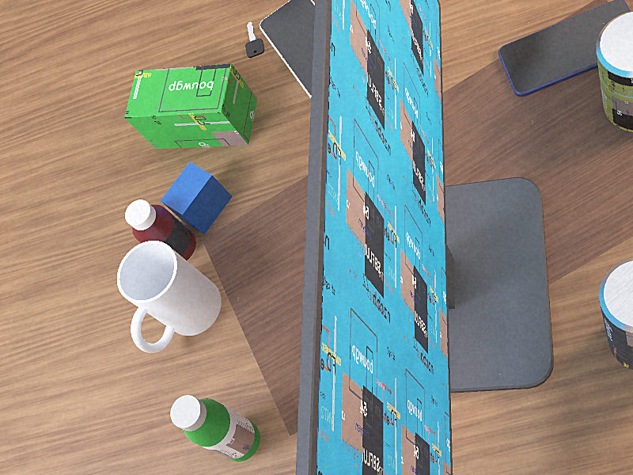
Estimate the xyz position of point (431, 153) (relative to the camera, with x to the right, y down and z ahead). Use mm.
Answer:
(103, -75, 839)

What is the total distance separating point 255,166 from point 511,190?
0.988 ft

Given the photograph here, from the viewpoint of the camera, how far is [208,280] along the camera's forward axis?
101.3 centimetres

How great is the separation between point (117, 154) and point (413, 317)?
0.583 m

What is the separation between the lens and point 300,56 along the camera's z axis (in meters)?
1.115

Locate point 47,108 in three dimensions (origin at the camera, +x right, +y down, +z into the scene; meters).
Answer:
(-0.354, -0.170, 1.233)

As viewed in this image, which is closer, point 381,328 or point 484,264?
point 381,328

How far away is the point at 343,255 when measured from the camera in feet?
1.801

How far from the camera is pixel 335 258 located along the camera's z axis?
53.3cm

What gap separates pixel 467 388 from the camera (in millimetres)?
885

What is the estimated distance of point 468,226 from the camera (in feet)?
3.120

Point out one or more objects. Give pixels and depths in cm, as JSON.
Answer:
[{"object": "mug", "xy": [176, 303], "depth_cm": 95.2}, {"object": "key", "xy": [253, 43], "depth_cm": 115.4}, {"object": "bottle", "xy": [160, 227], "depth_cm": 100.4}, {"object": "monitor", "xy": [400, 256], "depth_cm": 68.4}]

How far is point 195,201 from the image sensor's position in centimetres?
102.9

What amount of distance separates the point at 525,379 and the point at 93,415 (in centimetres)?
46.8

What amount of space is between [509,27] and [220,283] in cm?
43.0

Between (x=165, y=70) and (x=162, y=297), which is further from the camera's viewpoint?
(x=165, y=70)

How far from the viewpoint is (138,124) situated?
42.88 inches

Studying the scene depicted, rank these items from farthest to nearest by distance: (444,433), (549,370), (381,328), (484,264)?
(484,264), (549,370), (444,433), (381,328)
